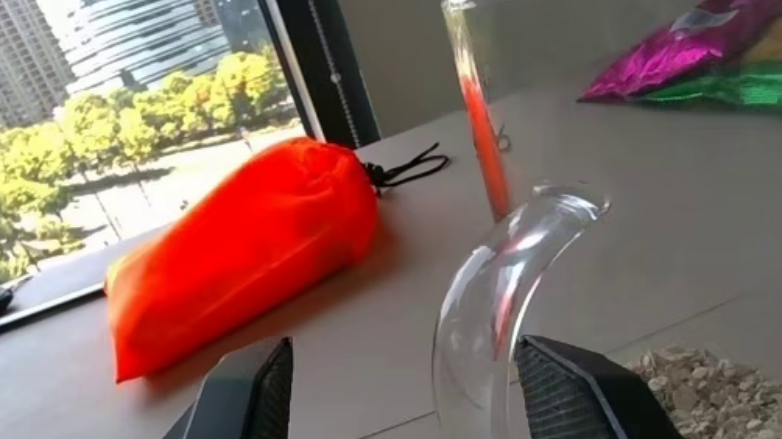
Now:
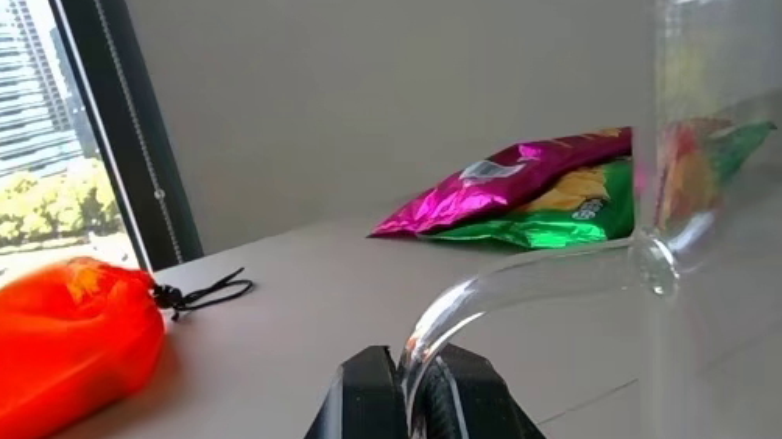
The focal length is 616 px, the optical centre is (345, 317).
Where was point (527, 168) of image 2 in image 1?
[740, 15]
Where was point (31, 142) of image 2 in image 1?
[183, 41]
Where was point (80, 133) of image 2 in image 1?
[226, 26]
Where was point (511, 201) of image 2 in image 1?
[726, 53]
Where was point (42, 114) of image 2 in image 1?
[190, 11]
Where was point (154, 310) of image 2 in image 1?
[368, 185]
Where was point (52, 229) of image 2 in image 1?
[208, 127]
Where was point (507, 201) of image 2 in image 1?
[722, 54]
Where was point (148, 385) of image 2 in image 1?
[364, 254]
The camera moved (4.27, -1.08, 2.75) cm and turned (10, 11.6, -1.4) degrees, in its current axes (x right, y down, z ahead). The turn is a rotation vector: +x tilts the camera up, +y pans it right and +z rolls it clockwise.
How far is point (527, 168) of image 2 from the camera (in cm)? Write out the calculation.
Match in image 1: (740, 15)
Lens distortion: too large to triangulate
Depth ≈ 39.8 cm
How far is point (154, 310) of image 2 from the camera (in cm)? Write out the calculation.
Match in image 1: (368, 185)
Lens distortion: small
With the camera's turn undone = (368, 185) rotated by (-10, -11.6, 1.4) degrees = (245, 293)
Disparity in x = 245 - 154 = 91 px
Pixels from centre = 245 - 345 = -100 px
Depth = (focal length × move right - pixels from centre × move ahead) / disparity = (616 × 4.27 - (-100) × 2.75) / 91 = (2630.32 - (-275)) / 91 = 2905.32 / 91 = 31.9 cm
